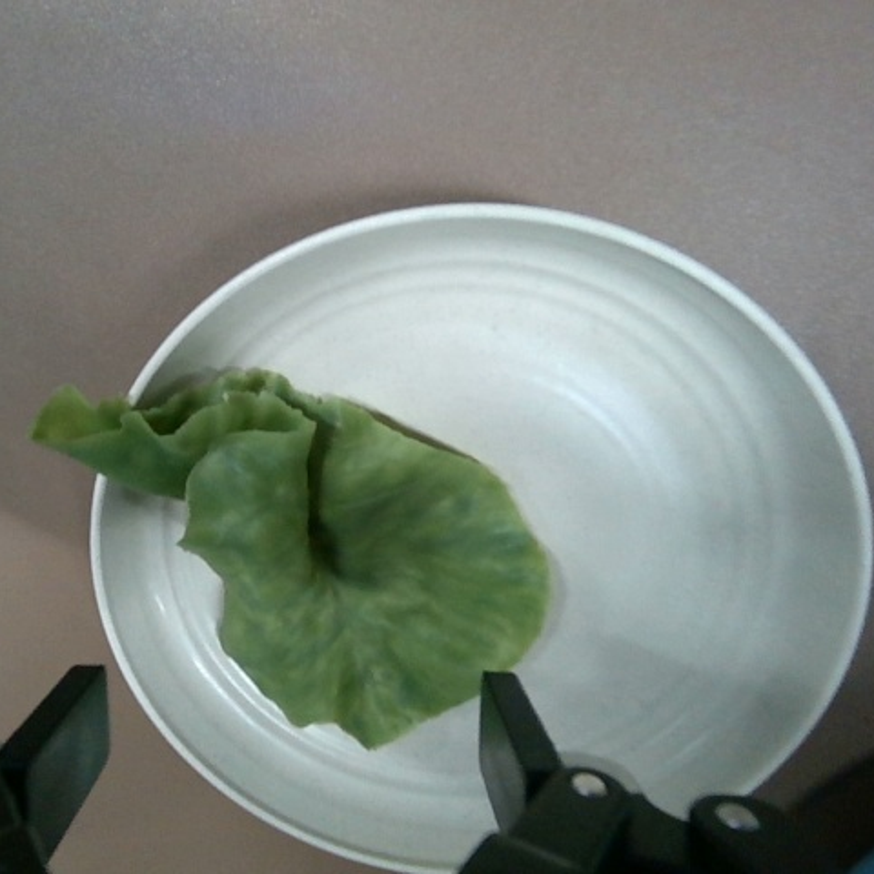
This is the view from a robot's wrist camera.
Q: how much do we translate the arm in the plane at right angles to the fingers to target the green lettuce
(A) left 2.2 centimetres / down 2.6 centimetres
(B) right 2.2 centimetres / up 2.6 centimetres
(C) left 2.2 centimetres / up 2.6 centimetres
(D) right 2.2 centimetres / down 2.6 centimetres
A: B
